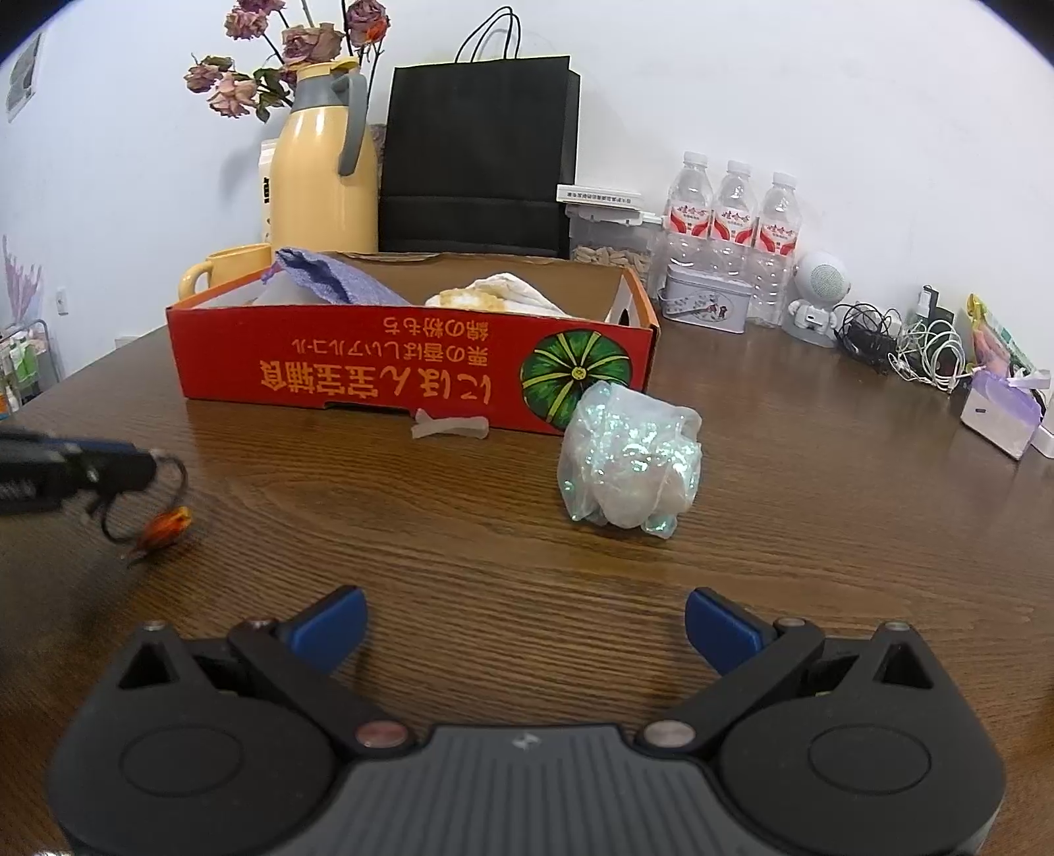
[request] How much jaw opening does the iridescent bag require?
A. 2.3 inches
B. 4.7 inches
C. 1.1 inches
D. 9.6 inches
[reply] A
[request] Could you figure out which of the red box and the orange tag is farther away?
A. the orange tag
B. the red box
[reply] B
